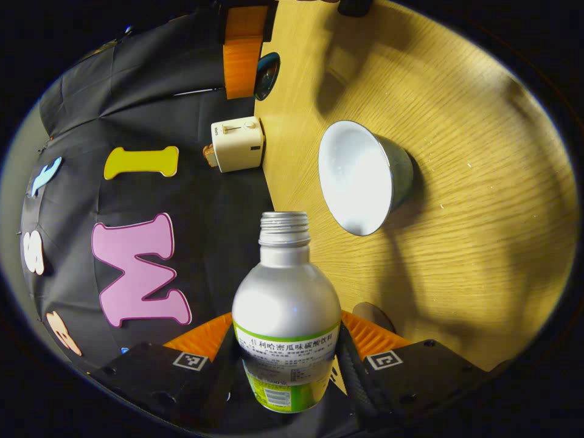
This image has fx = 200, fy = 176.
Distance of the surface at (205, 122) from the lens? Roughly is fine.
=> 549 mm
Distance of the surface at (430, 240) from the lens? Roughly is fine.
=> 96 mm
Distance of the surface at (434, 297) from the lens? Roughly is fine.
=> 95 mm
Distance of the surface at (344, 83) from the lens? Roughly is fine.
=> 116 mm
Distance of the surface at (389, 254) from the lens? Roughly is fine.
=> 140 mm
